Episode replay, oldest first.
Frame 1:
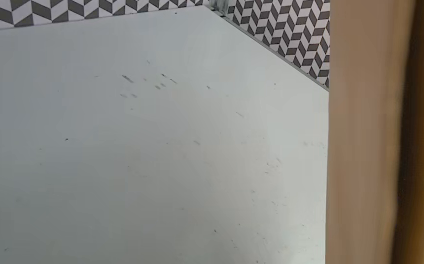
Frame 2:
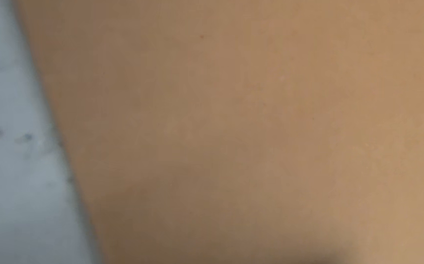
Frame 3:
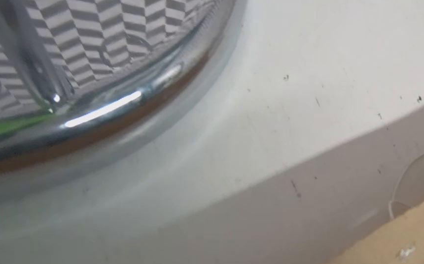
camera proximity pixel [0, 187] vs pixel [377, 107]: pixel [0, 187]
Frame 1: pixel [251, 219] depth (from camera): 17 in
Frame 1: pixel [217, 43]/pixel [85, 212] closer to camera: pixel [85, 212]
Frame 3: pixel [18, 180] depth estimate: 4 in
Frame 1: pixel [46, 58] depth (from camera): 23 in
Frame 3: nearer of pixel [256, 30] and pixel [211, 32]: pixel [211, 32]
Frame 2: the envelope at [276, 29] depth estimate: 3 in
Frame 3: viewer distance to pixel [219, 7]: 4 in
